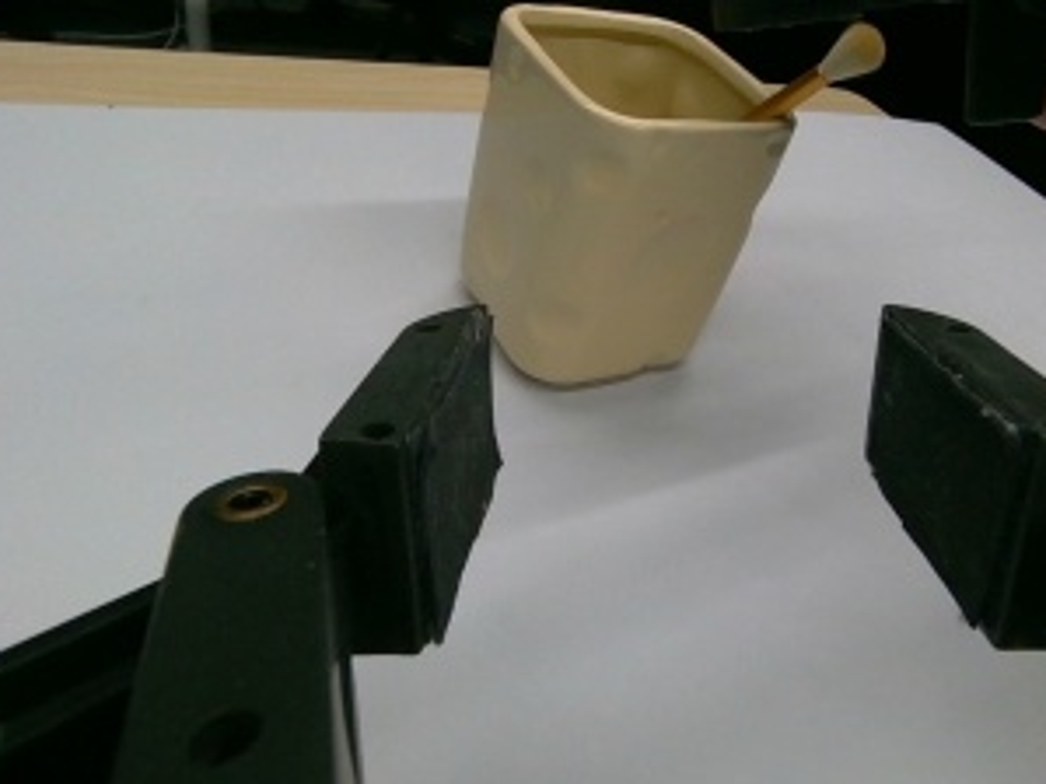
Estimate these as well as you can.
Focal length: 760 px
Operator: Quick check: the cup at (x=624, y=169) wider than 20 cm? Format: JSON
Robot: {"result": false}
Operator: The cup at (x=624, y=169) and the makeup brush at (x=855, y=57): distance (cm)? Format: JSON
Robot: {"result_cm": 7.3}
